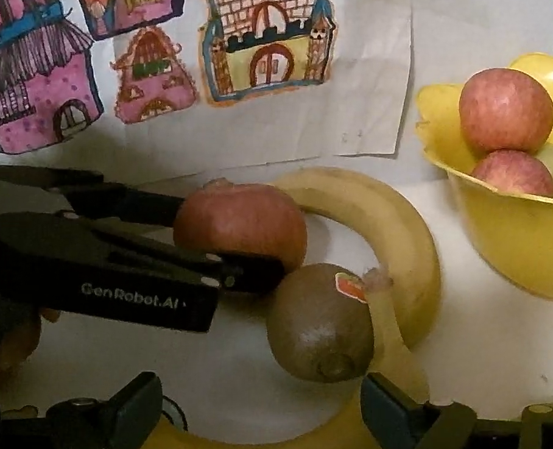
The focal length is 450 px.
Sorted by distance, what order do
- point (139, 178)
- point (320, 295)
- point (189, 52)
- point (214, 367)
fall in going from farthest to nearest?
point (139, 178)
point (189, 52)
point (214, 367)
point (320, 295)

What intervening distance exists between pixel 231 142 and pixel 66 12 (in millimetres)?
129

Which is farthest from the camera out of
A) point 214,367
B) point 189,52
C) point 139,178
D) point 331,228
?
point 331,228

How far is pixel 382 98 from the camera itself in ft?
0.99

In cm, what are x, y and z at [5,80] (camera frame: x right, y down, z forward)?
(-15.1, -8.6, 21.6)

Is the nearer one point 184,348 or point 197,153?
point 184,348

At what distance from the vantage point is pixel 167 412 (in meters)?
0.20

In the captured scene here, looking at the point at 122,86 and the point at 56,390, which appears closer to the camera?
the point at 56,390

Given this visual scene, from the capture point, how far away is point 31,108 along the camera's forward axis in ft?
0.75

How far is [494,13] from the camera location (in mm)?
286

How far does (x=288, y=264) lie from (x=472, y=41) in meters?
0.22

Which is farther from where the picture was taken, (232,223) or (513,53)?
(513,53)

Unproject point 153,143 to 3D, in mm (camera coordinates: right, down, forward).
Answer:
(-73, -49, 263)

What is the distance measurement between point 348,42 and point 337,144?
72 mm

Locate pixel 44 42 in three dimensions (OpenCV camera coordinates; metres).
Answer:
(-0.125, -0.103, 0.213)

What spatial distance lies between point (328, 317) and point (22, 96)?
205 millimetres

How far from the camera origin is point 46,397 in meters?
0.20

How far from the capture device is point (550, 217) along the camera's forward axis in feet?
0.58

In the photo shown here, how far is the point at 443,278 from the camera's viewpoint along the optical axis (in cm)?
26.5

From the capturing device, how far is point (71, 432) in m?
0.07

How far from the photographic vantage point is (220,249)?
21.8cm

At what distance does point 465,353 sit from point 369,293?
7.7 cm

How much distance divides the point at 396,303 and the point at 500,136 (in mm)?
132
